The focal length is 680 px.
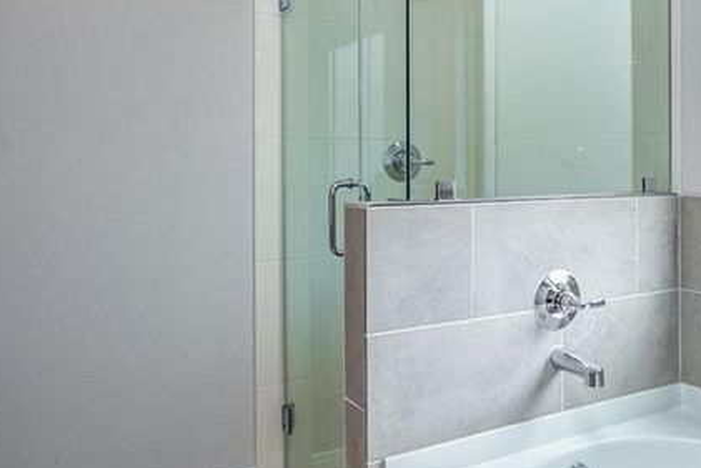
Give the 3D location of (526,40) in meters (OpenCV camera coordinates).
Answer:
(0.50, -0.56, 1.87)

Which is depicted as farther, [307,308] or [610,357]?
[307,308]

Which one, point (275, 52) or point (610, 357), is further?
point (275, 52)

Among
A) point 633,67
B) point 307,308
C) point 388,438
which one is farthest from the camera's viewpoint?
point 307,308

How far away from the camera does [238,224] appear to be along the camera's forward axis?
253 cm

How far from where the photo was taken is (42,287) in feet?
7.71

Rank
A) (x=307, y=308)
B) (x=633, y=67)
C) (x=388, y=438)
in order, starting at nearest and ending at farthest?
(x=388, y=438) < (x=633, y=67) < (x=307, y=308)

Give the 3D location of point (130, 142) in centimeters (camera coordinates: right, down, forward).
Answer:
(-68, -31, 238)

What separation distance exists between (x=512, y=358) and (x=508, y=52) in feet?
2.74

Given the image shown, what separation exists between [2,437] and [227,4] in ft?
4.91

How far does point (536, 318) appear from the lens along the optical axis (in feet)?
5.84

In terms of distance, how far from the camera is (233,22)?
245 cm

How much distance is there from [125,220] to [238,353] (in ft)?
1.94

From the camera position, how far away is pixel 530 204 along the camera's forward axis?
5.78 ft

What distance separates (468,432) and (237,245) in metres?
1.15

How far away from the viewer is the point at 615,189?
1.92 meters

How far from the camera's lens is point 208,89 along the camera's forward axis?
8.02 ft

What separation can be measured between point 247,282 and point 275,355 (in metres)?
0.29

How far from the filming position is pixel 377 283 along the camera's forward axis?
162 centimetres

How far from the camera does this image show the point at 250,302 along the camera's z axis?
2576mm

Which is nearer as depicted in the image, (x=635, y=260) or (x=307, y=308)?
(x=635, y=260)

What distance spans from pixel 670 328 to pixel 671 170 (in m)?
0.49

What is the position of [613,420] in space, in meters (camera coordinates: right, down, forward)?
(0.75, 0.53, 1.89)
